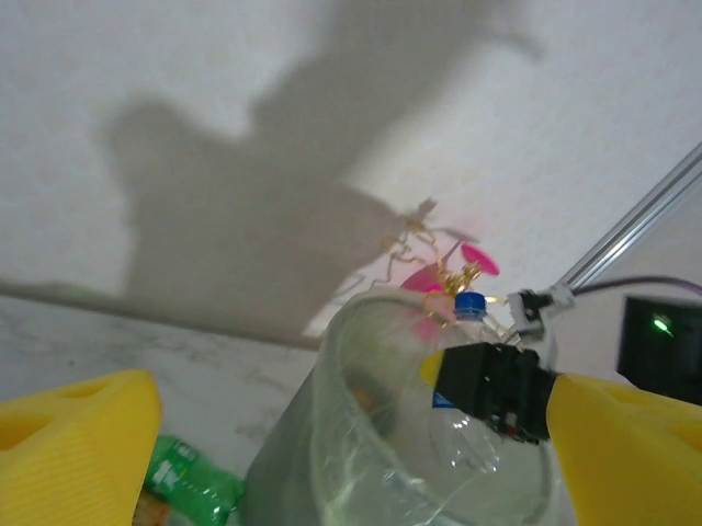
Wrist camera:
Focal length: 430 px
Do you have the bin in sight? True or false?
Answer: True
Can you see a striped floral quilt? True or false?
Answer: False
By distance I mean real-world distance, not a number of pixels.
What's the straight distance from the spot at pixel (380, 294) over to the spot at pixel (597, 259)?
Answer: 560 mm
